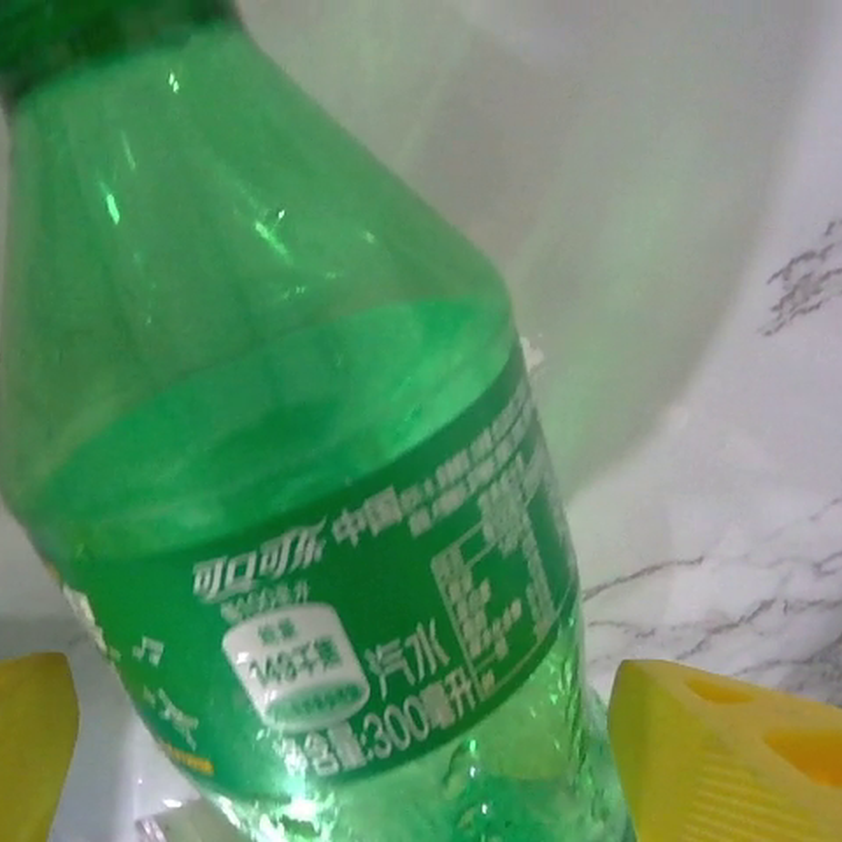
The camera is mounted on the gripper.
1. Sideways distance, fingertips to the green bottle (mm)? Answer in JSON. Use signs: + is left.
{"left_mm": 6}
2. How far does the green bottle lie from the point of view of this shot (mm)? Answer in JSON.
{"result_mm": 63}
